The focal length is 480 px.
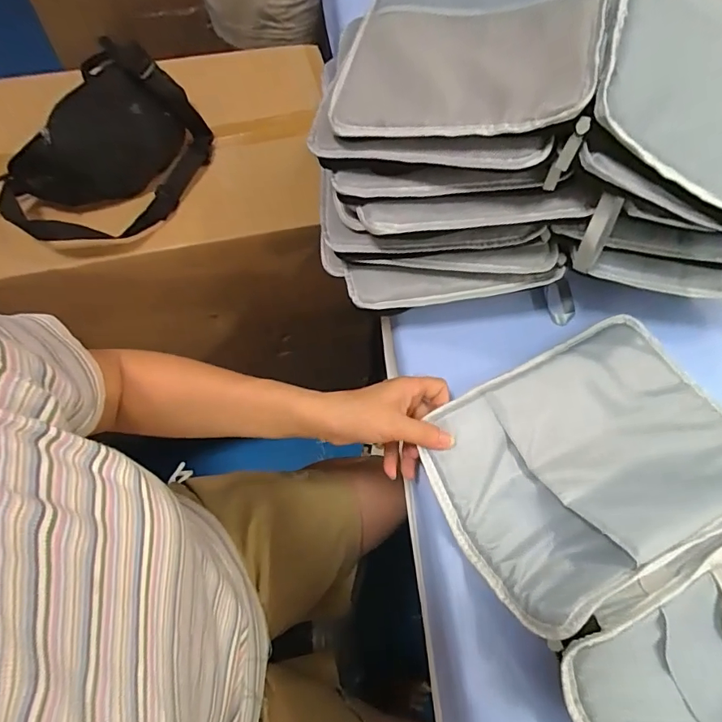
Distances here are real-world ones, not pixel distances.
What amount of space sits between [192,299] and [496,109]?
477 mm

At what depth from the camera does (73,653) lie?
0.225m

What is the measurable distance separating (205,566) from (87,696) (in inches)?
5.30

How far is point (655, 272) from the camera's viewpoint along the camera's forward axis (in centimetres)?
47.0

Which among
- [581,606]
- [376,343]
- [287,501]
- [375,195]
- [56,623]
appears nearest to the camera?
[56,623]

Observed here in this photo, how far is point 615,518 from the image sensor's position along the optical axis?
0.371 metres

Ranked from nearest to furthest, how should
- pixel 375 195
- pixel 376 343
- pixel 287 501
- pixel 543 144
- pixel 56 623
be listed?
1. pixel 56 623
2. pixel 543 144
3. pixel 375 195
4. pixel 287 501
5. pixel 376 343

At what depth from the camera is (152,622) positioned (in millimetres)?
274

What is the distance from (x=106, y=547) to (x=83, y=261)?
44.4 centimetres

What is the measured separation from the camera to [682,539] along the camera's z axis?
0.356 metres

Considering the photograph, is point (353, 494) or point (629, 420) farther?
point (353, 494)

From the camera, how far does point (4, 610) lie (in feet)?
0.663

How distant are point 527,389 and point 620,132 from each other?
8.65 inches

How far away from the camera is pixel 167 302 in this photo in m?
0.682

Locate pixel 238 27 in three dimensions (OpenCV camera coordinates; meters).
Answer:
(-0.270, -0.733, 1.087)

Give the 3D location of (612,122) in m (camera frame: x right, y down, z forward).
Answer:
(0.181, -0.171, 0.347)

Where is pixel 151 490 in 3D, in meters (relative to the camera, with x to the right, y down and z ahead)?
(-0.133, 0.083, 0.306)

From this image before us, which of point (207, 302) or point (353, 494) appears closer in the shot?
point (353, 494)

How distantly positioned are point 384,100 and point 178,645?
432 mm

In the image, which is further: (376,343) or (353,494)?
(376,343)

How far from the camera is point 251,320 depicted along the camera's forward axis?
2.598ft

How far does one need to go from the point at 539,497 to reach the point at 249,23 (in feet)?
3.755

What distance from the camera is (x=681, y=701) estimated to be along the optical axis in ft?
1.090
